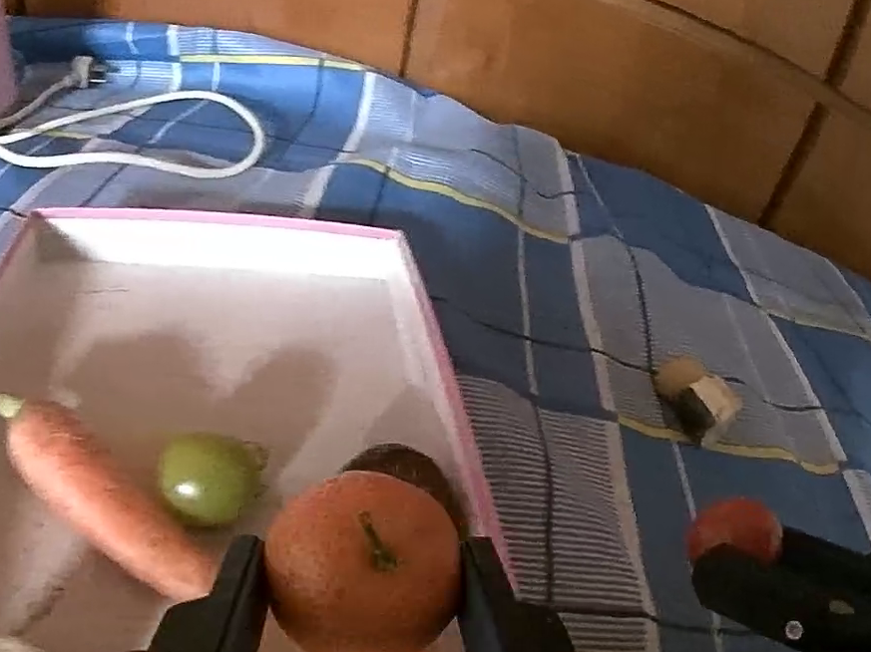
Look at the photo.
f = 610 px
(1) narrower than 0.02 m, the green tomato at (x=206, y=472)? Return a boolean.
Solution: false
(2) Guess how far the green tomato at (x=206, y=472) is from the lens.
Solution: I'd say 183 mm.
